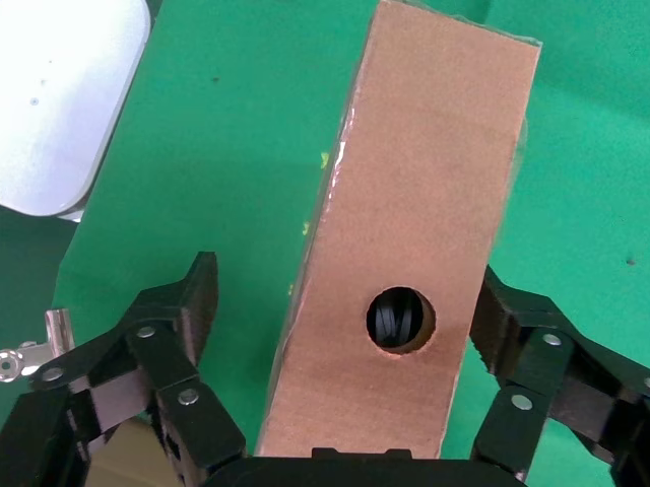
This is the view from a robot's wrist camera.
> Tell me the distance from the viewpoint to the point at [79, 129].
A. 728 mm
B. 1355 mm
A
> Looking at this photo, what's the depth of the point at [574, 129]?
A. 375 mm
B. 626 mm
A
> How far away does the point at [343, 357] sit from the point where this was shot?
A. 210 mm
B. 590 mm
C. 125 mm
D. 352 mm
C
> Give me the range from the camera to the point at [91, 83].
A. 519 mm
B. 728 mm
B
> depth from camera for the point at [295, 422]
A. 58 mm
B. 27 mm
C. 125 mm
C
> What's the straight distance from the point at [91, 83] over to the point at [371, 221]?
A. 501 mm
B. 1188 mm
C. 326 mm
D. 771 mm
D
